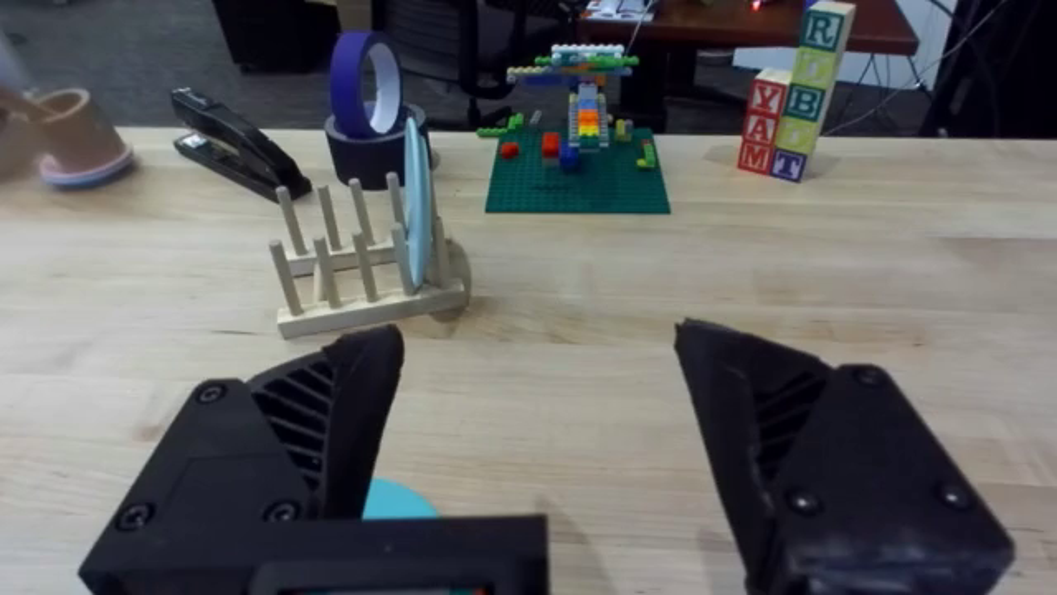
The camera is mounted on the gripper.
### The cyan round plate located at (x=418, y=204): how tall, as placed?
121 mm.

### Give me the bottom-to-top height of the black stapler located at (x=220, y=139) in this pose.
61 mm.

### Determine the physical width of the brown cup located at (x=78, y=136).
60 mm.

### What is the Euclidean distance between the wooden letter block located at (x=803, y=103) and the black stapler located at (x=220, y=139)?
521 mm.

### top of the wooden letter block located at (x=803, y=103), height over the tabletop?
83 mm.

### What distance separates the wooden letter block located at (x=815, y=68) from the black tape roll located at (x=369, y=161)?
383 mm.

